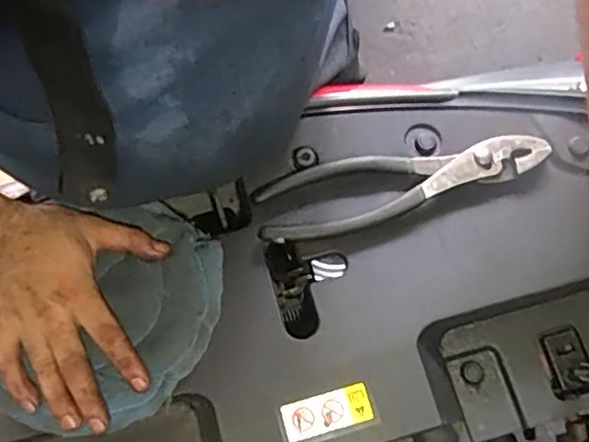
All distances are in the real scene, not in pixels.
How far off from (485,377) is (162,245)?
282 millimetres

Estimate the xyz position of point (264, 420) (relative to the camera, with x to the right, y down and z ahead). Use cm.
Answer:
(-2.2, 14.5, 44.5)

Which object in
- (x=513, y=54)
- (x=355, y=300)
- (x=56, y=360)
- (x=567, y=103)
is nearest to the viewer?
(x=56, y=360)

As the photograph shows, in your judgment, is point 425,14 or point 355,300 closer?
point 355,300

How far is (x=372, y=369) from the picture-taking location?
1.506ft

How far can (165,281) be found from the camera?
18.47 inches

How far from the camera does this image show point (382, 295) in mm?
483

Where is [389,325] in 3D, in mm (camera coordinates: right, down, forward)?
(73, 81, 474)

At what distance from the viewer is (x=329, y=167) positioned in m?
0.52

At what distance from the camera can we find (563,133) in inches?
20.97

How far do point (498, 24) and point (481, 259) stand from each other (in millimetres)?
1360

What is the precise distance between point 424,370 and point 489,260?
4.29 inches

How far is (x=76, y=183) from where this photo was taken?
357mm

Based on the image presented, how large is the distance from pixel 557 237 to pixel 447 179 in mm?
104

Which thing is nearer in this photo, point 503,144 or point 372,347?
point 372,347

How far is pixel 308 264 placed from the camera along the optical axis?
49.0cm

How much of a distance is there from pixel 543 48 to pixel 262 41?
59.95 inches

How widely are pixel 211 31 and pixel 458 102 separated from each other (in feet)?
1.00

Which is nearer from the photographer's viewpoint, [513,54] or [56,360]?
[56,360]

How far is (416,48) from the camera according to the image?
5.417 ft

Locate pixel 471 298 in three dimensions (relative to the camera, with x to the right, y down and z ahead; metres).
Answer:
(0.142, 0.062, 0.489)

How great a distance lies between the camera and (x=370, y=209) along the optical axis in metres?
0.51

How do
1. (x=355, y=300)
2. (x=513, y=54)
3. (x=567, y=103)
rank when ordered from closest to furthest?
(x=355, y=300) < (x=567, y=103) < (x=513, y=54)
